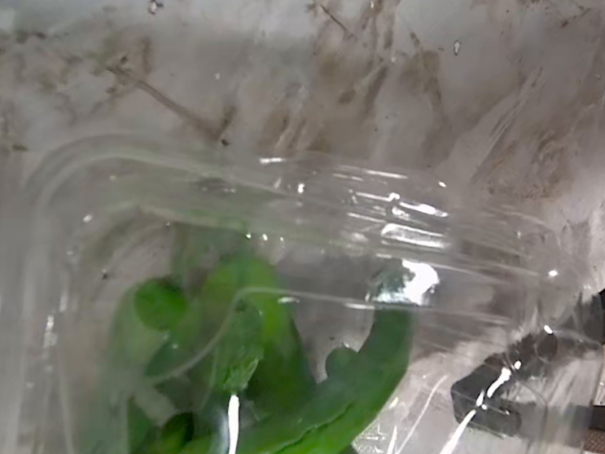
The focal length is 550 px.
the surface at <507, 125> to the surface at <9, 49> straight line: 16.3 cm
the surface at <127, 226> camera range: 15.8 cm
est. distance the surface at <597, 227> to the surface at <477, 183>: 7.3 cm
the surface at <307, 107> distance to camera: 17.5 cm
